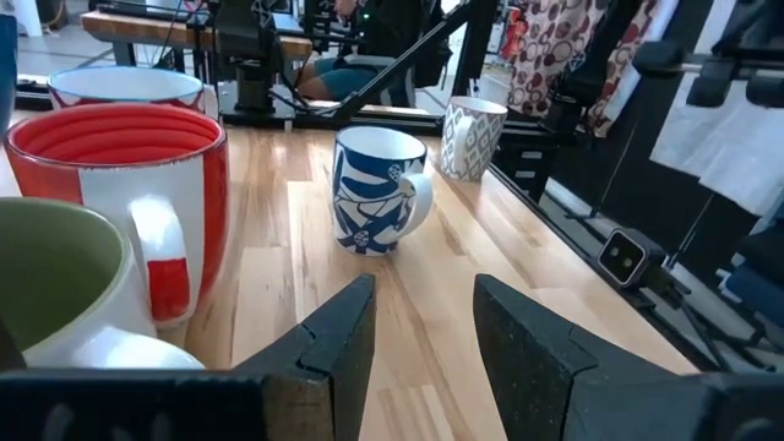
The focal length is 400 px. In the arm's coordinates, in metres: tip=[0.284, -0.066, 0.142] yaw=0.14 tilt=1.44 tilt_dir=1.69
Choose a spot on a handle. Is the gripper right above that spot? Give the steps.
Handle: pixel (156, 221)
Going straight down, the gripper lands: below the image
Gap right in the image ~ -0.103 m
Gap up in the image ~ 0.050 m
Image right, in the arm's axes = (cos(yaw), sin(yaw)) = (cos(0.14), sin(0.14)) = (0.990, 0.140)
Image up, in the arm's axes = (-sin(yaw), cos(yaw)) = (-0.140, 0.990)
Move = gap right * image right + gap up * image up = -0.103 * (0.990, 0.140) + 0.050 * (-0.140, 0.990) = (-0.109, 0.035) m
Goal = tip + move = (0.284, -0.066) + (-0.109, 0.035) = (0.175, -0.031) m
Length of the move = sqrt((-0.109)**2 + 0.035**2) = 0.114 m
Lined up (within 0.02 m)? 0.114 >= 0.02, so no
